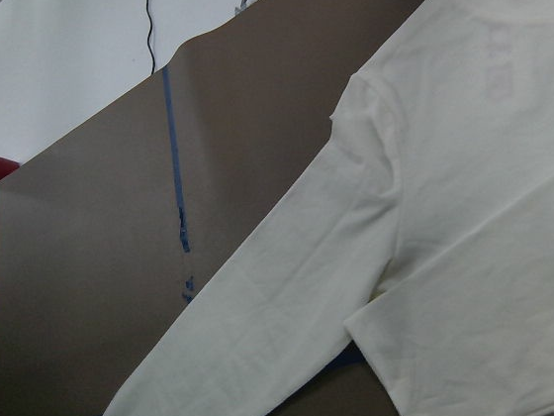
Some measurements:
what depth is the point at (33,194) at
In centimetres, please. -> 70.2 centimetres
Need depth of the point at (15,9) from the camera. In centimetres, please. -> 115.7 centimetres
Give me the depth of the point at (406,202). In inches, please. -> 14.6 inches
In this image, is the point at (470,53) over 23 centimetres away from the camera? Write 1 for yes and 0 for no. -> 1
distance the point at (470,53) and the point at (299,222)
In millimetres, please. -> 205 millimetres
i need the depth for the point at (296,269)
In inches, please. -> 16.4 inches
